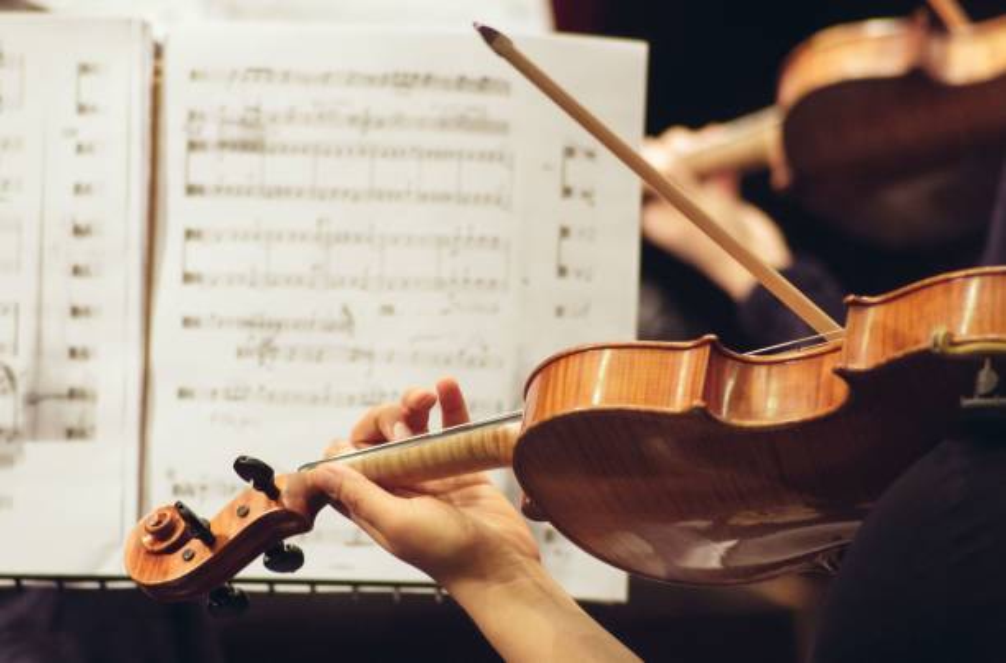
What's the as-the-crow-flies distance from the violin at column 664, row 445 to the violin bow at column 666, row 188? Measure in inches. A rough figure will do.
It comes to 8 in.

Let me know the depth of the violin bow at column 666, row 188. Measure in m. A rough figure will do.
That's 1.24 m.

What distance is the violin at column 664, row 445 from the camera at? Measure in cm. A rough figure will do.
Maybe 109 cm.

